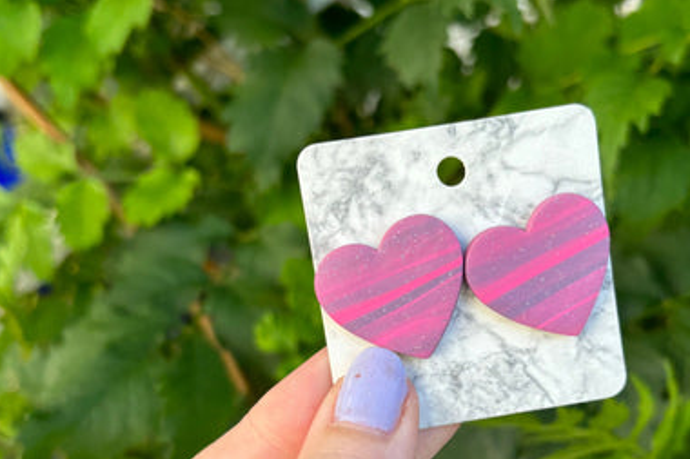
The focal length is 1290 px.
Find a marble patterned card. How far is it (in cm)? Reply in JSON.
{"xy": [473, 207], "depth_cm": 21.9}
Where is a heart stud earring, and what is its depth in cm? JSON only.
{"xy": [543, 265], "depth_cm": 21.5}
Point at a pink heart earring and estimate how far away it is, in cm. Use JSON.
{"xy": [396, 285], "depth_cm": 21.3}
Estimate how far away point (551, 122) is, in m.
0.219
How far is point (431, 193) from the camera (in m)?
0.218
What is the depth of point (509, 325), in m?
0.217
